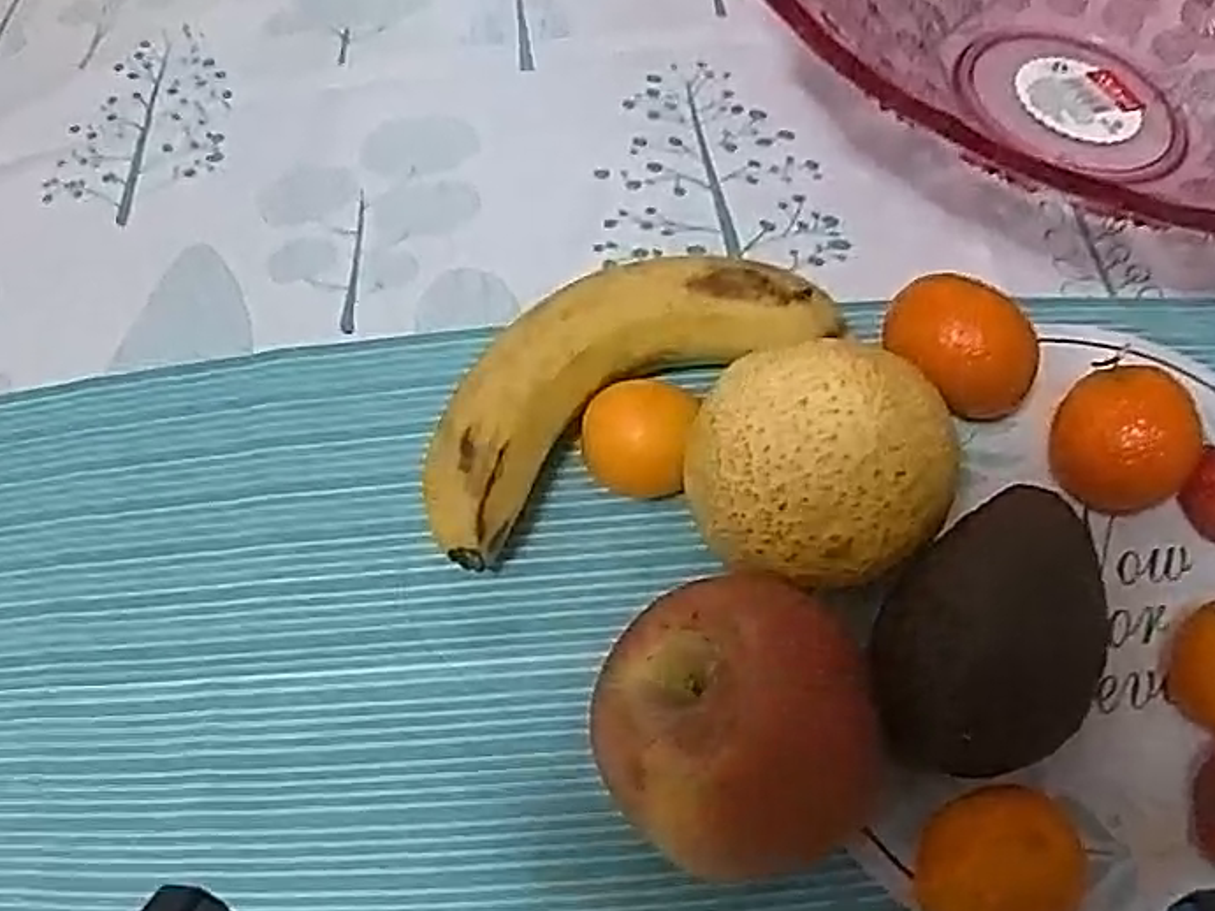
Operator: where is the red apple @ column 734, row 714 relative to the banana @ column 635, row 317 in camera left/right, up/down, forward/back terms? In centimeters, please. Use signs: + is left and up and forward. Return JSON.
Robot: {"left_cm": -2.4, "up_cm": -10.2, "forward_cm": -7.5}
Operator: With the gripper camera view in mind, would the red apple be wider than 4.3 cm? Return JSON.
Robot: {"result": true}
